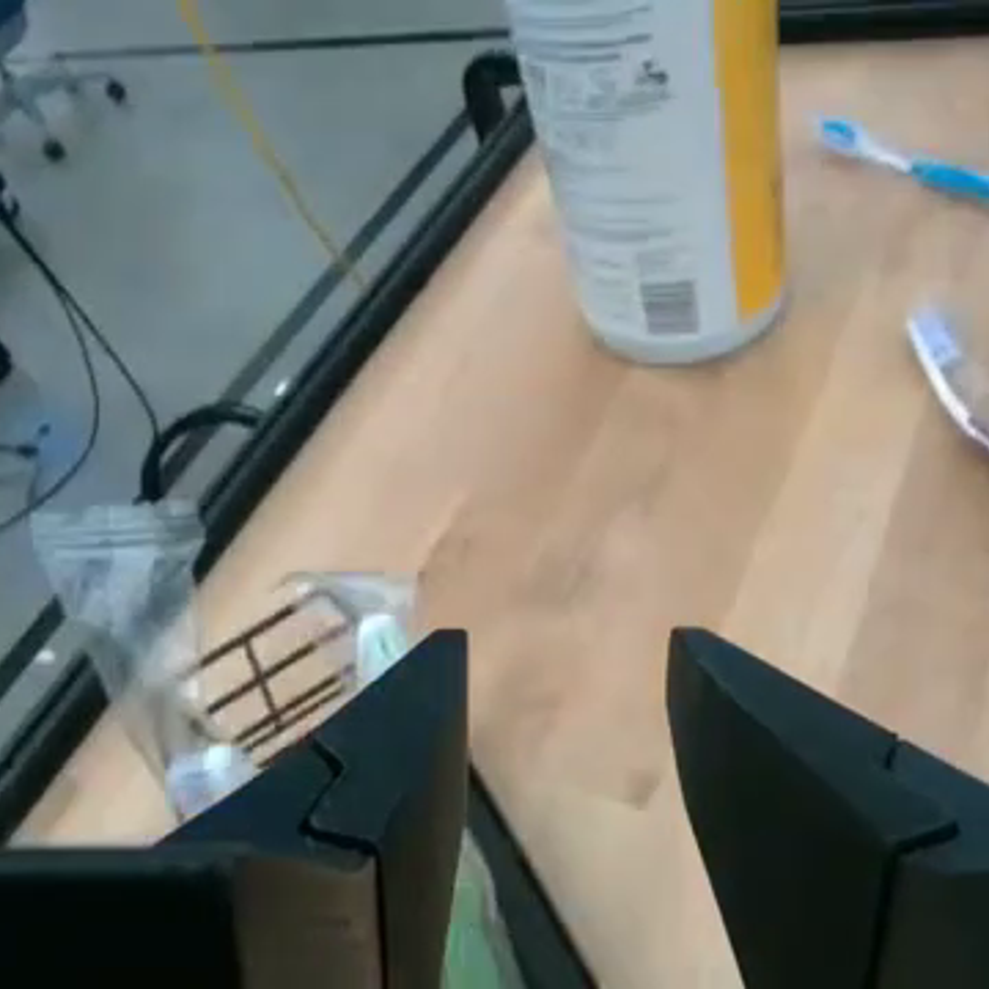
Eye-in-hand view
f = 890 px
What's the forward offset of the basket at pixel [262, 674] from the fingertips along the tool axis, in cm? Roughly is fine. 25 cm
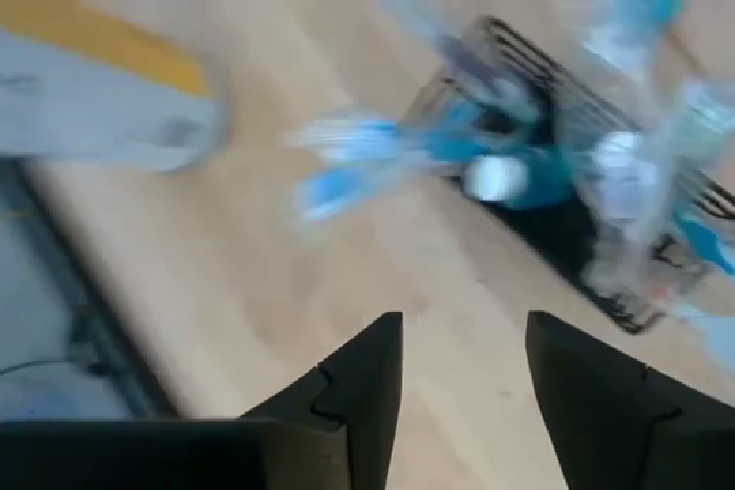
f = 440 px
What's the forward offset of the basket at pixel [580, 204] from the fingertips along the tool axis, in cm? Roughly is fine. 19 cm
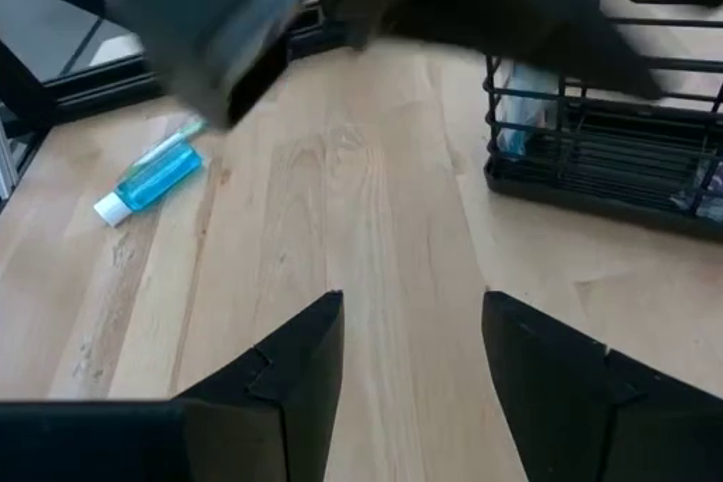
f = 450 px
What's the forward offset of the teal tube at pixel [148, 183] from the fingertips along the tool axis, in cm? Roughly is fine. 26 cm
